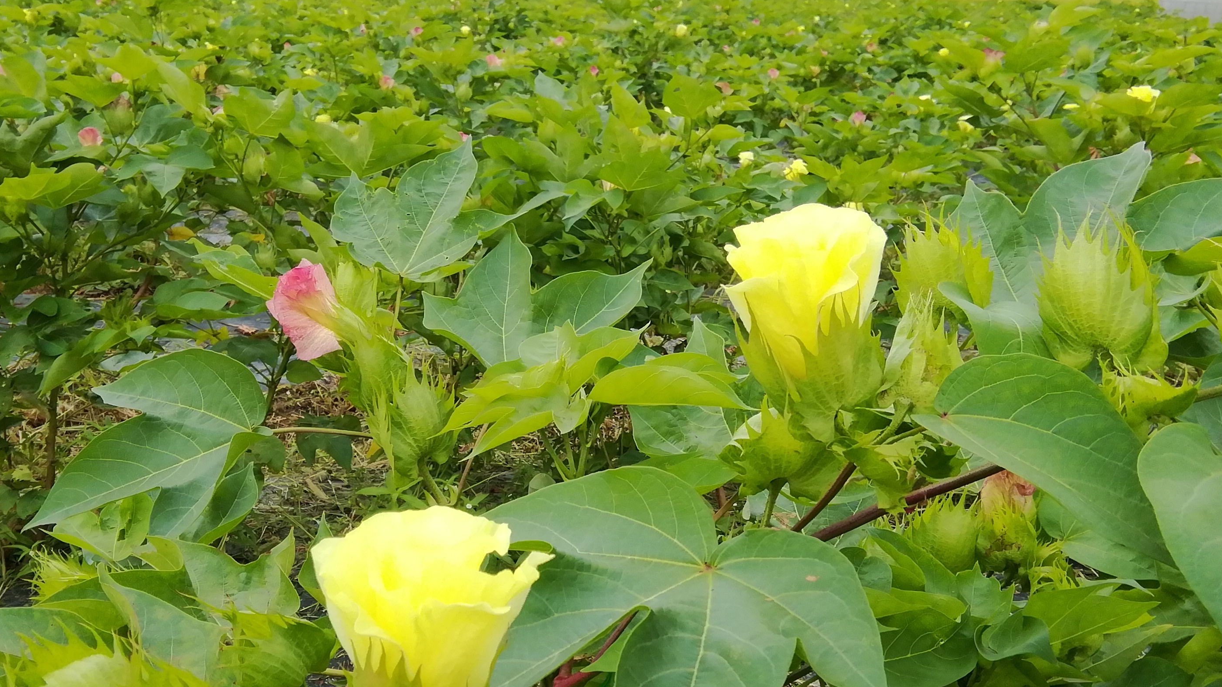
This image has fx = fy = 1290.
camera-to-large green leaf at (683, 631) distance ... 40.4 cm.
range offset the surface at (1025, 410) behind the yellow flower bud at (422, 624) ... 6.0 cm.
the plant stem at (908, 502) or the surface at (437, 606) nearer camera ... The surface at (437, 606).
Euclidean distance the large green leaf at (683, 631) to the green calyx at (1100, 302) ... 18.9 cm.
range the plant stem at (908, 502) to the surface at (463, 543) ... 18.7 cm.
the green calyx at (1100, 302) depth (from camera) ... 44.9 cm.
